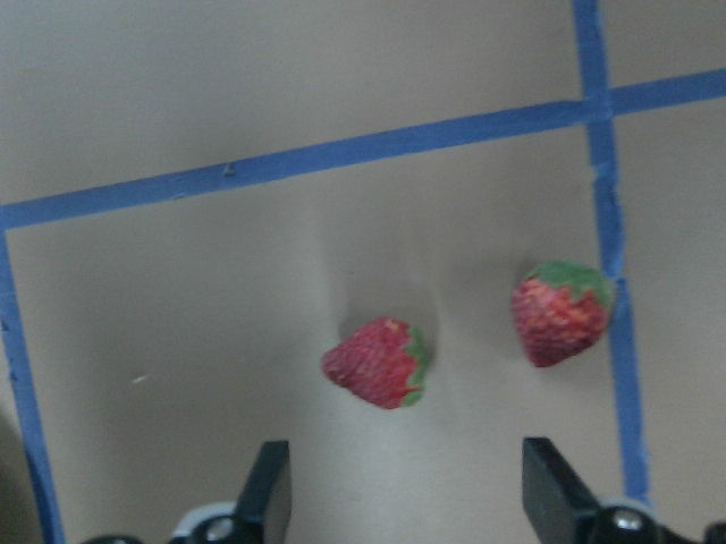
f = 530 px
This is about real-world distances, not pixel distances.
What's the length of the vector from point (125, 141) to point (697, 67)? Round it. 21 cm
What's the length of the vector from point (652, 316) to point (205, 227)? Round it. 17 cm
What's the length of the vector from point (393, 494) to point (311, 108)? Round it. 16 cm
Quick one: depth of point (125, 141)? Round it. 21 cm
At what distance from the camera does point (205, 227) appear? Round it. 21 cm
